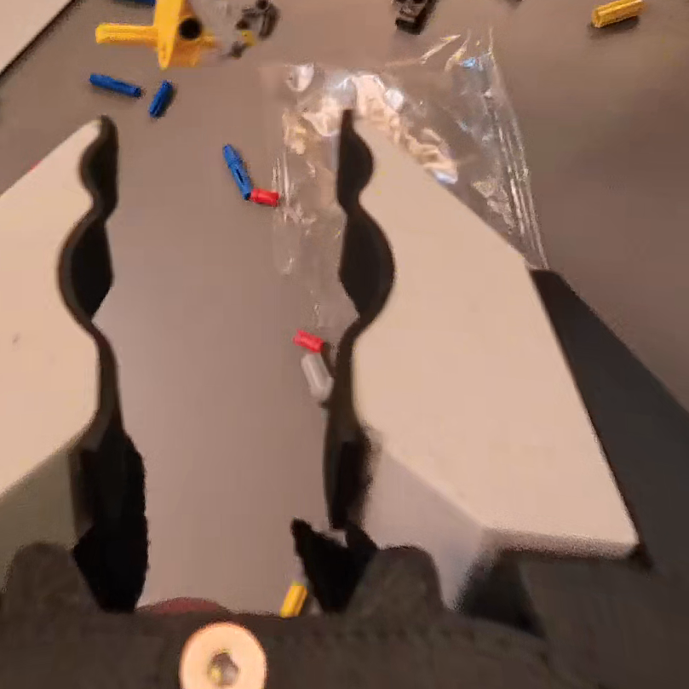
camera depth of pixel (54,467) (cm)	6.8
d(pixel (498,101), pixel (540,492)) (cm)	21.3
sensor-to-pixel (540,492) distance (cm)	7.4
distance camera to pixel (395,345) (cm)	8.5
